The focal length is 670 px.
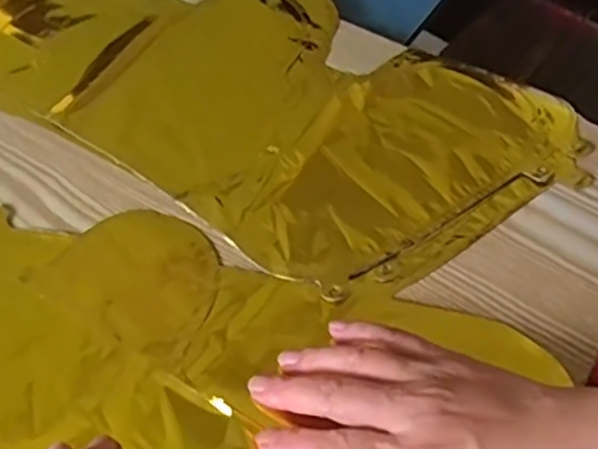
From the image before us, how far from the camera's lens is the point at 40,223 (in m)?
0.41

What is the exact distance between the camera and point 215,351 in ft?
1.17

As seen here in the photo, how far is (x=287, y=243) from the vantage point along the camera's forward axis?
0.39 metres

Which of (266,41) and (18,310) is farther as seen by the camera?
(266,41)

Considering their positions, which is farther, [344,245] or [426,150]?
[426,150]

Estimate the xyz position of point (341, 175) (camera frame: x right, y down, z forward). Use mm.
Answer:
(26, -30, 411)

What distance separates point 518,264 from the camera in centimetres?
38.8

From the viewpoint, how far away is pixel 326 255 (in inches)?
15.13

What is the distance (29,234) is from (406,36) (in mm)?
317

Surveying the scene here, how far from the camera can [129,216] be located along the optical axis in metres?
0.41

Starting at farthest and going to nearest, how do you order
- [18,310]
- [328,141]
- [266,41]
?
1. [266,41]
2. [328,141]
3. [18,310]

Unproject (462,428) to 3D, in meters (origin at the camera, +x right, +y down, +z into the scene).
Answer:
(0.067, 0.084, 0.276)

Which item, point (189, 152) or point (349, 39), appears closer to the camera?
point (189, 152)

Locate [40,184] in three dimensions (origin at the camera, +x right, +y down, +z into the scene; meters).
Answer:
(-0.164, -0.025, 0.422)

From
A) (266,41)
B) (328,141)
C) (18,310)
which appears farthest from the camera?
(266,41)

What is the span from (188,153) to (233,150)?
29mm

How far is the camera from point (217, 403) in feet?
1.10

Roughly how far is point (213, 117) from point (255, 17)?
10.5 centimetres

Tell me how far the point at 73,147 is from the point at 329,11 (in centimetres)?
22.0

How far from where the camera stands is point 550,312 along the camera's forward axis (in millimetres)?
369

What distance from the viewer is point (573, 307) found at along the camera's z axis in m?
0.37

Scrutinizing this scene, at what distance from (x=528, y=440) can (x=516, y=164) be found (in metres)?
0.20

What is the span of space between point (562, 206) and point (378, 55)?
16.6cm
